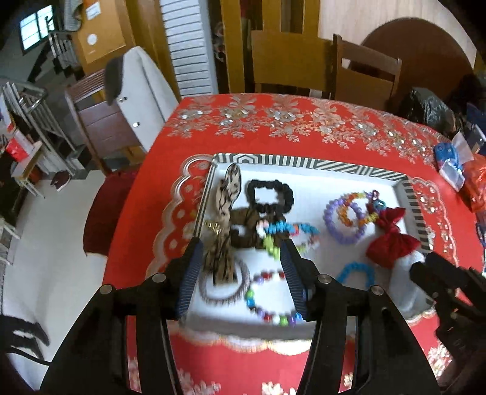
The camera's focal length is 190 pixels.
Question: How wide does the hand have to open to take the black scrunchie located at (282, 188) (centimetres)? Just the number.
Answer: 6.1

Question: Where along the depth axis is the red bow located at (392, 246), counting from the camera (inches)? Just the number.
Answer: 7.1

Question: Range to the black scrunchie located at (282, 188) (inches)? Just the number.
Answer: 10.0

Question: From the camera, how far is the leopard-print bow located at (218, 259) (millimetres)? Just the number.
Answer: 190

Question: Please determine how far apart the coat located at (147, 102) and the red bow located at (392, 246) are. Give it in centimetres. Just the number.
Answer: 78.5

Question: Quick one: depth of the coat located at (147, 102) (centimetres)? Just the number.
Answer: 56.5

